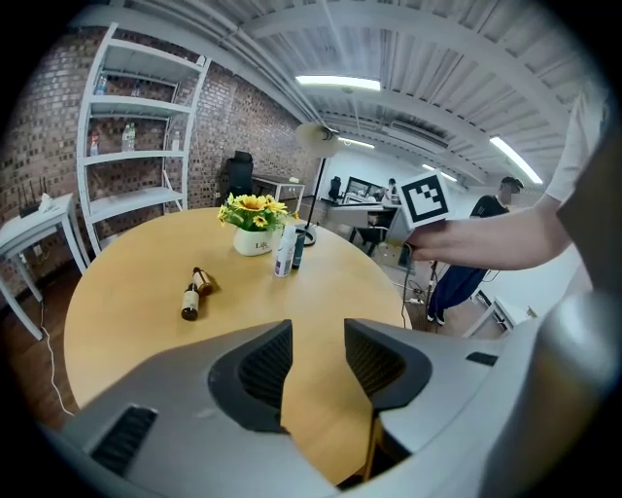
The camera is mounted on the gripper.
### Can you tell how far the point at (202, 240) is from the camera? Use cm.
42.1

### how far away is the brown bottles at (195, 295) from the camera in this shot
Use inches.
9.2

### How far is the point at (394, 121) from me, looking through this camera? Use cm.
245.6

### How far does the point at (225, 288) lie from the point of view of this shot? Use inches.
11.8

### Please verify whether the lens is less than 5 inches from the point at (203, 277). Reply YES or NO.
NO

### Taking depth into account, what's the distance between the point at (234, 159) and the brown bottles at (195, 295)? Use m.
2.441

